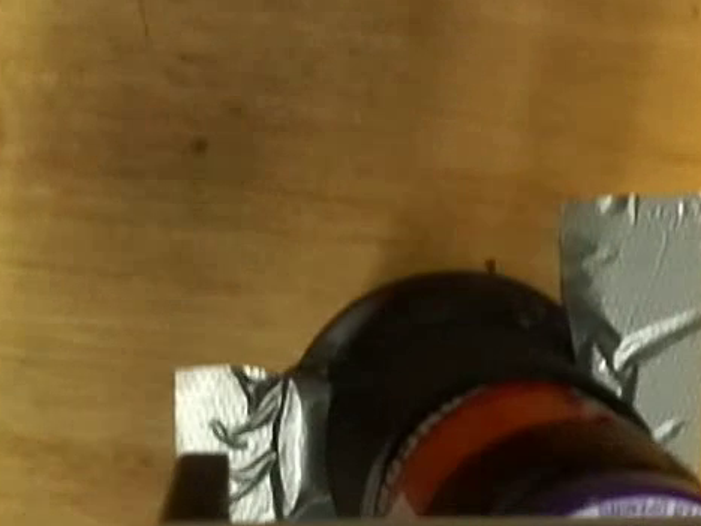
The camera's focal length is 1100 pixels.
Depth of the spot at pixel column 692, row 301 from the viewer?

I'd estimate 344 millimeters.

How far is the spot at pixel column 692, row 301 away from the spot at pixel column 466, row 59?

Straight line: 104 millimeters.

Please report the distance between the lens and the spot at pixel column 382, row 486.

Maybe 264 millimeters.

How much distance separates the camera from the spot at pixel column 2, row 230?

It's roughly 306 millimeters from the lens.

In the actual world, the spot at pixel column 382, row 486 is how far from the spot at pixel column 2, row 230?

roughly 130 millimeters

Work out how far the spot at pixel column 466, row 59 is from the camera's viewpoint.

It's about 322 millimeters away.

